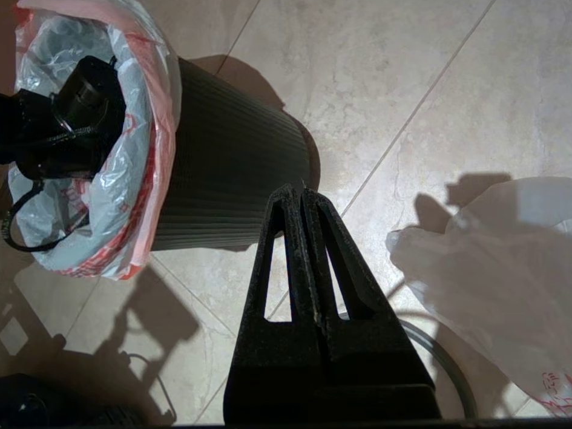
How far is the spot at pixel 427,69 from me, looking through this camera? Roughly 517 millimetres
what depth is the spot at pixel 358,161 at Roughly 545 millimetres
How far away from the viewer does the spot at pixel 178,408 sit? Roughly 638 millimetres
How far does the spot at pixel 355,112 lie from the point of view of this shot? Roughly 547 millimetres
